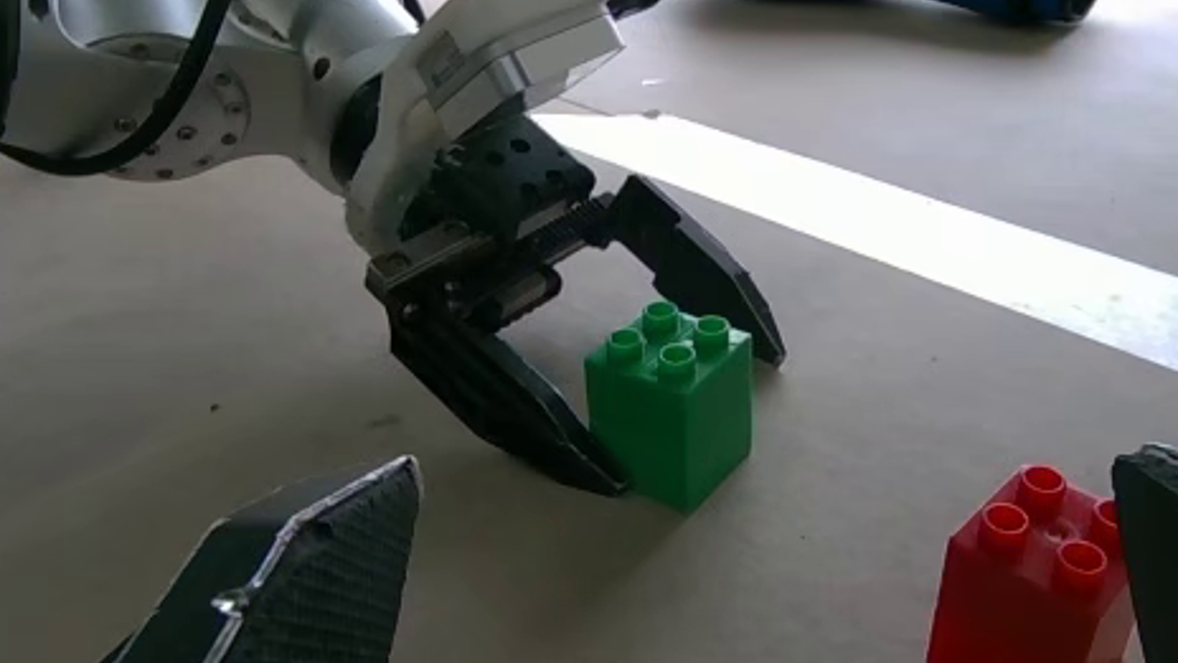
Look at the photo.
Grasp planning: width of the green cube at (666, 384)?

4 centimetres

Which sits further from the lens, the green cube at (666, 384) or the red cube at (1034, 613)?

The green cube

